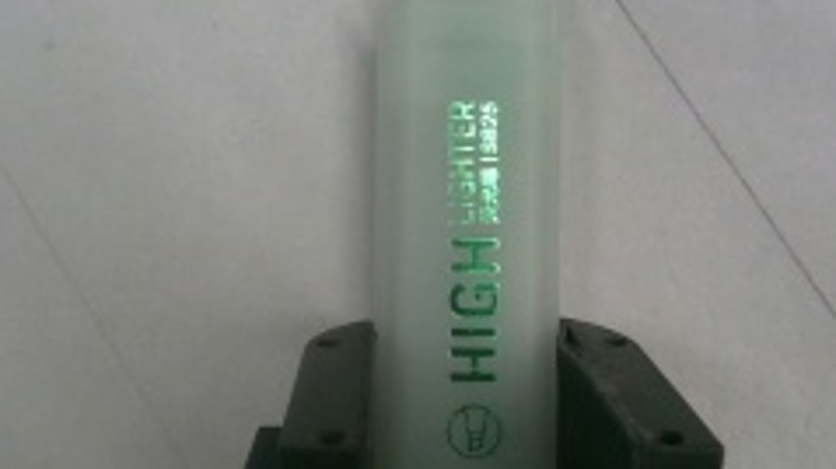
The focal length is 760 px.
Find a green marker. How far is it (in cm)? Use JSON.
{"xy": [466, 50], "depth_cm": 8.5}
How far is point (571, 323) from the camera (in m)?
0.099
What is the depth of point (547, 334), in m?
0.086
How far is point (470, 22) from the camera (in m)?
0.085
